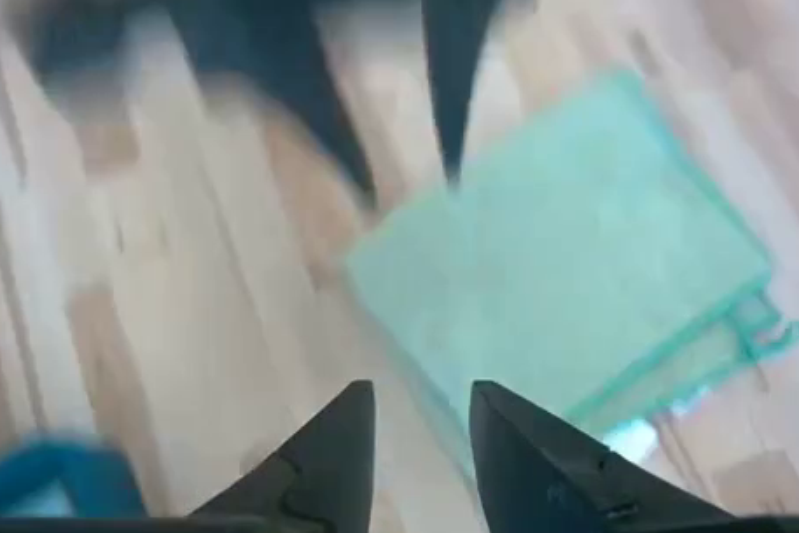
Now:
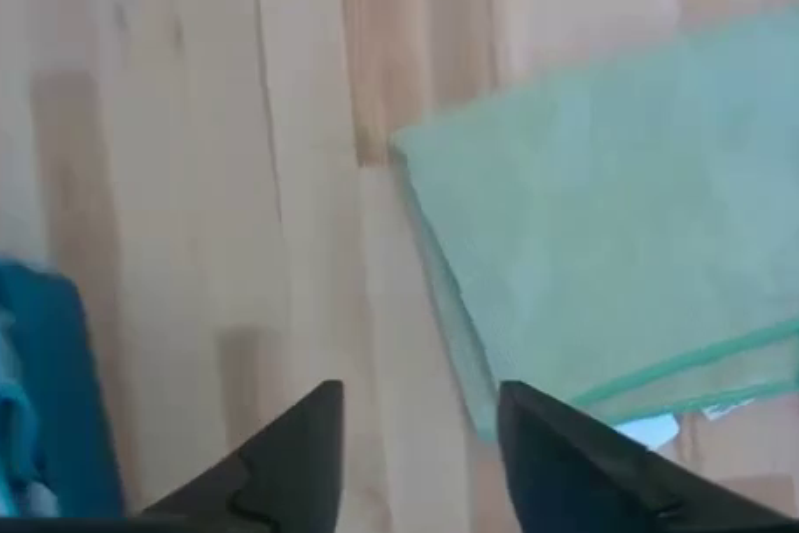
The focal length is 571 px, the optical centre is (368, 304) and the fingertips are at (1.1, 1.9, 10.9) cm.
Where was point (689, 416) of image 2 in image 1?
[662, 417]
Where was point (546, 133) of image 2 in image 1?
[457, 222]
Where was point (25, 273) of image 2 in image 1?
[80, 455]
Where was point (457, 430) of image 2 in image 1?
[455, 485]
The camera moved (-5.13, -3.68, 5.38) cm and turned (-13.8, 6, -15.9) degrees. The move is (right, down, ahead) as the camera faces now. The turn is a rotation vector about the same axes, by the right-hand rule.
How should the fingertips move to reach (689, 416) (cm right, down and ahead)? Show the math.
Match in image 1: (662, 417)
Lens distortion: small
Without the rotation = (662, 417) rotated by (13.8, -6, 15.9) degrees = (562, 340)
Parallax in x = 562 - 689 = -127 px
Pixels from centre = 562 - 368 = 194 px
Depth = (focal length × move right - pixels from centre × move ahead) / parallax = (571 × (-5.13) - 194 × 5.38) / (-127) = (-2929.23 - 1043.72) / (-127) = -3972.95 / (-127) = 31.3 cm
Right of the camera ≈ 17.8 cm
Down from the camera ≈ 6.2 cm
From the fingertips = (right, down, depth) - fingertips = (17.8, 6.2, 31.3) - (1.1, 1.9, 10.9) = (16.7, 4.3, 20.4) cm
Would closing now pinch that exact spot? no
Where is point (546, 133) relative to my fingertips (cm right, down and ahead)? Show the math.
Match in image 1: (457, 222)
Lens distortion: small
Without the rotation = (457, 222) rotated by (13.8, -6, 15.9) degrees = (440, 99)
Parallax in x = 440 - 546 = -106 px
Pixels from centre = 440 - 368 = 72 px
Depth = (focal length × move right - pixels from centre × move ahead) / parallax = (571 × (-5.13) - 72 × 5.38) / (-106) = (-2929.23 - 387.36) / (-106) = -3316.59 / (-106) = 31.3 cm
Right of the camera = (x - centre x) × depth / focal length = (546 - 368) × 31.3 / 571 = 9.8 cm
Down from the camera = (y - centre y) × depth / focal length = (133 - 304) × 31.3 / 571 = -9.4 cm
From the fingertips = (right, down, depth) - fingertips = (9.8, -9.4, 31.3) - (1.1, 1.9, 10.9) = (8.7, -11.3, 20.4) cm
Would closing now pinch that exact spot? no
